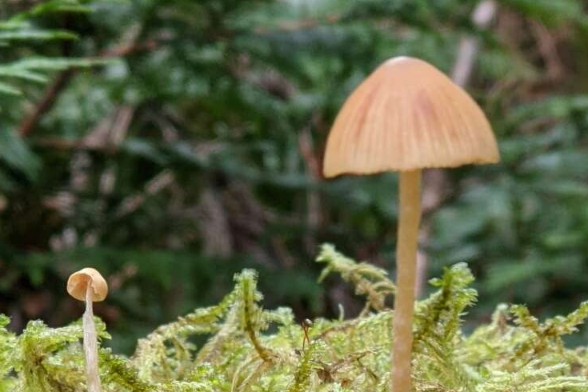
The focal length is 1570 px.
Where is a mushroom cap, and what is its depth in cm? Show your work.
Pixel: (408, 123)
Edge pixels: (330, 130), (485, 117)
Size in pixels = sqrt((485 - 330)^2 + (130 - 117)^2) = 156 px
Physical size ≈ 1.7 cm
Distance = focal length * physical size / size in pixels = 1570 * 1.7 / 156 = 17.1 cm
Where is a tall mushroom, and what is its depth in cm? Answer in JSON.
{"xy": [403, 148], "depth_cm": 16.6}
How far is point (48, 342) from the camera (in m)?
0.248
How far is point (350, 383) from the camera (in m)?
0.240
